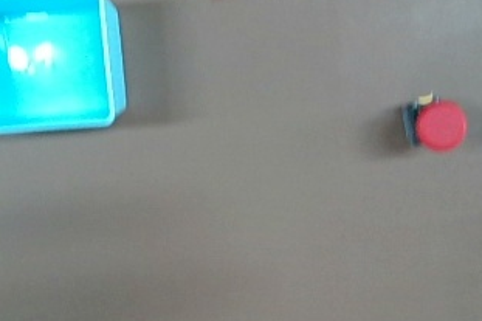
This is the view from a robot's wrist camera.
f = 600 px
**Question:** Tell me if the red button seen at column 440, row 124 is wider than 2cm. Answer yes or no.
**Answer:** Yes.

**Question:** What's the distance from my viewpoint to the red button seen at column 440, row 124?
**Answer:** It's roughly 45.7cm from the lens.

